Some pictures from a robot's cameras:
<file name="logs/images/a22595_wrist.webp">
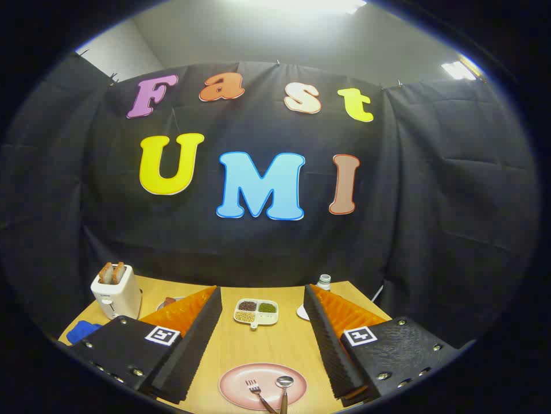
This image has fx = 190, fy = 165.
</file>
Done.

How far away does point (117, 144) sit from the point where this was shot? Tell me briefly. 60.6 centimeters from the camera.
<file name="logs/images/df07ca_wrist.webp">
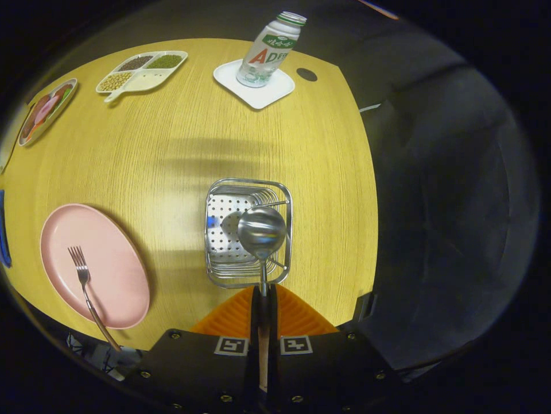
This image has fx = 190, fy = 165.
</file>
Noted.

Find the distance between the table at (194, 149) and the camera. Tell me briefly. About 22.8 centimeters.
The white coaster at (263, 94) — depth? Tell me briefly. The white coaster at (263, 94) sits about 27.3 centimeters away.
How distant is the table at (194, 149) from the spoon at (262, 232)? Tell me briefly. It comes to 17.5 centimeters.
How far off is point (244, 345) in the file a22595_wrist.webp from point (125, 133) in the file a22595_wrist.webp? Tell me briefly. approx 107.7 centimeters
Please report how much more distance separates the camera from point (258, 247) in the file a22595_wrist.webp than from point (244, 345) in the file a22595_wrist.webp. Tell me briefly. Roughly 38.8 centimeters farther from the camera.
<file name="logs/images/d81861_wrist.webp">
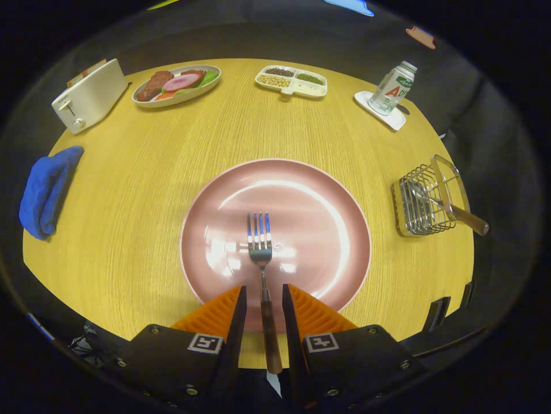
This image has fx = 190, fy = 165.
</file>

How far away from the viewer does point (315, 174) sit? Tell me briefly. Approximately 21.1 centimeters.
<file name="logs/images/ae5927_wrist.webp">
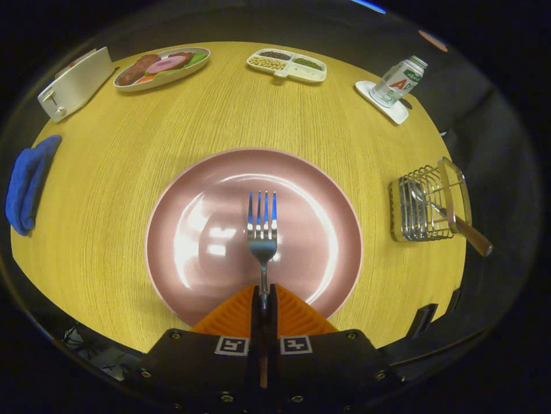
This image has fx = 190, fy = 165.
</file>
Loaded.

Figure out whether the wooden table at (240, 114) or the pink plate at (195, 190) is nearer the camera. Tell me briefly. It's the pink plate.
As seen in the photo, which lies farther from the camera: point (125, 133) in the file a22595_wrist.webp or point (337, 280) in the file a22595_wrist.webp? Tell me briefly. point (337, 280) in the file a22595_wrist.webp
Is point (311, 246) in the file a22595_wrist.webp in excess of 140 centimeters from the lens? No
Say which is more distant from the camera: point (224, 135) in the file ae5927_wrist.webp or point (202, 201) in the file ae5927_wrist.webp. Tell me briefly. The more distant is point (224, 135) in the file ae5927_wrist.webp.
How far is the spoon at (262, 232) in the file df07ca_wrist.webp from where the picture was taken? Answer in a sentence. The camera is 13.7 centimeters from the spoon at (262, 232) in the file df07ca_wrist.webp.
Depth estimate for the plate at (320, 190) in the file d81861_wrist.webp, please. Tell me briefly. 21.7 centimeters, roughly.
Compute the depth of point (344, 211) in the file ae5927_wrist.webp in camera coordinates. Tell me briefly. The depth is 17.7 centimeters.
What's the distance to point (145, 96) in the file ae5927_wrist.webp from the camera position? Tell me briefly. I'd say 20.3 centimeters.
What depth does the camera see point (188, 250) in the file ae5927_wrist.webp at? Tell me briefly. Looks like 15.3 centimeters.
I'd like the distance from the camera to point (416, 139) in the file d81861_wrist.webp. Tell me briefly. Somewhere near 33.7 centimeters.
